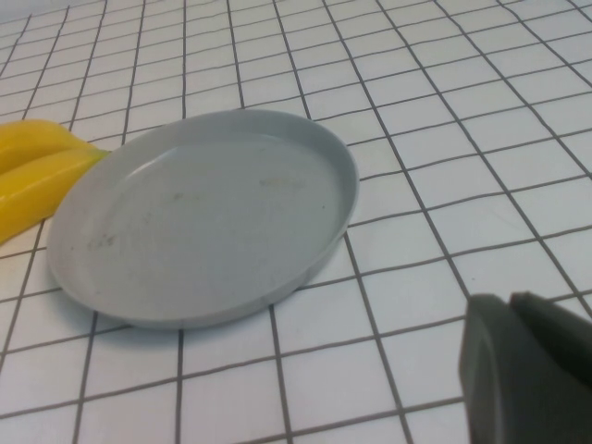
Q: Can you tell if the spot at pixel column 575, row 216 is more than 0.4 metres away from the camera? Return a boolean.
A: false
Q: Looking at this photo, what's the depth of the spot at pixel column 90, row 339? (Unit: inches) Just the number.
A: 12.0
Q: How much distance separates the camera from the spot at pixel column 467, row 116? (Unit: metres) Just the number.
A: 0.394
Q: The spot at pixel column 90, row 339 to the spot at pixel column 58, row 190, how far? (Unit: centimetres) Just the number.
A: 12.3
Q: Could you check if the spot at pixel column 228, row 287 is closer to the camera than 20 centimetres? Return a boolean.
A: false
